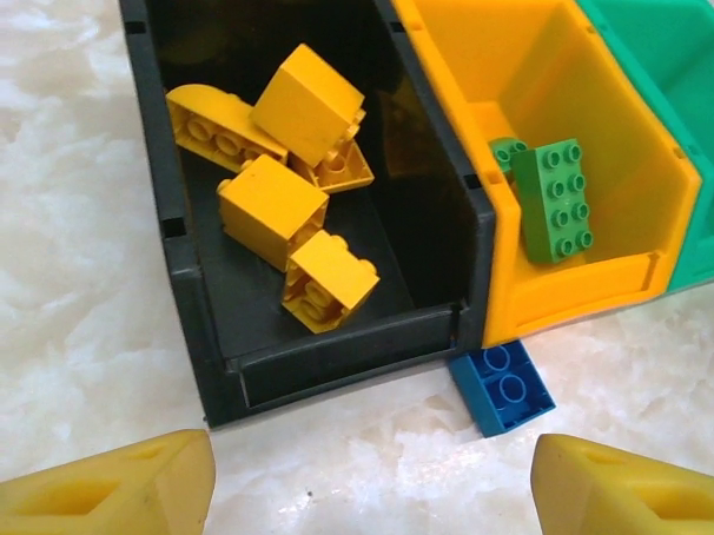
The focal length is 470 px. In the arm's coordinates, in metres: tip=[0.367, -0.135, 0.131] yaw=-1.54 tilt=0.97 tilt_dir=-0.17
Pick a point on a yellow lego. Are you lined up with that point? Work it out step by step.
Yellow lego: pixel (328, 283)
Going straight down, the gripper lands at: (294, 494)
Offset right in the picture ≈ 0.000 m
Offset up in the picture ≈ 0.072 m
Picture right, in the arm's axes = (cos(yaw), sin(yaw)) = (cos(-1.54), sin(-1.54)) = (0.031, -1.000)
Picture up, in the arm's axes = (-sin(yaw), cos(yaw)) = (1.000, 0.031)
Move = offset right × picture right + offset up × picture up = 0.000 × (0.031, -1.000) + 0.072 × (1.000, 0.031) = (0.072, 0.002) m
Target = tip + move = (0.367, -0.135) + (0.072, 0.002) = (0.439, -0.133) m
Distance to move = √(0.072² + 0.002²) = 0.072 m
Lined up (within 0.02 m)? 0.072 ≥ 0.02, so no
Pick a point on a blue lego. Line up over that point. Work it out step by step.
Blue lego: pixel (498, 382)
Going straight down, the gripper lands at: (294, 494)
Offset right in the picture ≈ 0.088 m
Offset up in the picture ≈ 0.048 m
Picture right, in the arm's axes = (cos(yaw), sin(yaw)) = (cos(-1.54), sin(-1.54)) = (0.031, -1.000)
Picture up, in the arm's axes = (-sin(yaw), cos(yaw)) = (1.000, 0.031)
Move = offset right × picture right + offset up × picture up = 0.088 × (0.031, -1.000) + 0.048 × (1.000, 0.031) = (0.051, -0.087) m
Target = tip + move = (0.367, -0.135) + (0.051, -0.087) = (0.418, -0.222) m
Distance to move = √(0.051² + (-0.087)²) = 0.101 m
Already lined up (within 0.02 m)? 0.101 ≥ 0.02, so no
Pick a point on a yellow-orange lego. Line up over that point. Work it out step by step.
Yellow-orange lego: pixel (213, 123)
Going straight down, the gripper lands at: (294, 494)
Offset right in the picture ≈ -0.057 m
Offset up in the picture ≈ 0.159 m
Picture right, in the arm's axes = (cos(yaw), sin(yaw)) = (cos(-1.54), sin(-1.54)) = (0.031, -1.000)
Picture up, in the arm's axes = (-sin(yaw), cos(yaw)) = (1.000, 0.031)
Move = offset right × picture right + offset up × picture up = -0.057 × (0.031, -1.000) + 0.159 × (1.000, 0.031) = (0.157, 0.062) m
Target = tip + move = (0.367, -0.135) + (0.157, 0.062) = (0.524, -0.073) m
Distance to move = √(0.157² + 0.062²) = 0.169 m
Already lined up (within 0.02 m)? 0.169 ≥ 0.02, so no
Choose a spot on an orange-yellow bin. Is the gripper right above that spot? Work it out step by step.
Orange-yellow bin: pixel (524, 70)
Going straight down, the gripper lands at: (294, 494)
Offset right in the picture ≈ 0.120 m
Offset up in the picture ≈ 0.247 m
Picture right, in the arm's axes = (cos(yaw), sin(yaw)) = (cos(-1.54), sin(-1.54)) = (0.031, -1.000)
Picture up, in the arm's axes = (-sin(yaw), cos(yaw)) = (1.000, 0.031)
Move = offset right × picture right + offset up × picture up = 0.120 × (0.031, -1.000) + 0.247 × (1.000, 0.031) = (0.251, -0.112) m
Target = tip + move = (0.367, -0.135) + (0.251, -0.112) = (0.618, -0.247) m
Distance to move = √(0.251² + (-0.112)²) = 0.275 m
Lined up (within 0.02 m)? 0.275 ≥ 0.02, so no
